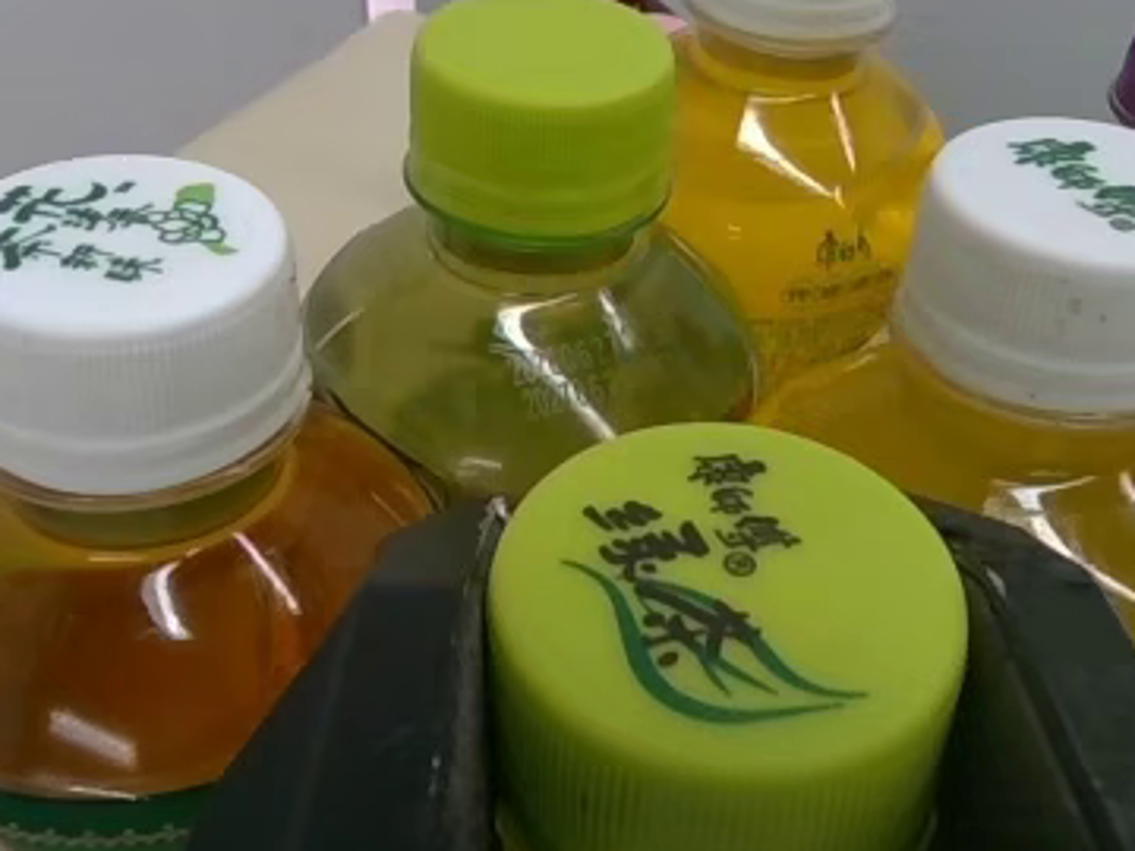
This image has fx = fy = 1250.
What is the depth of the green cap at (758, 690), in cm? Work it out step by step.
Physical span ≈ 2.7 cm
Edges: (496, 690), (956, 690)
Span in the image = 956 − 496 = 460 px
Distance from the camera = focal length × physical span ÷ span in the image = 1250 × 2.7 ÷ 460 = 7.3 cm
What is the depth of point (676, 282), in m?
0.156
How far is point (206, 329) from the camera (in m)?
0.103
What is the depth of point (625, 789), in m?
0.071
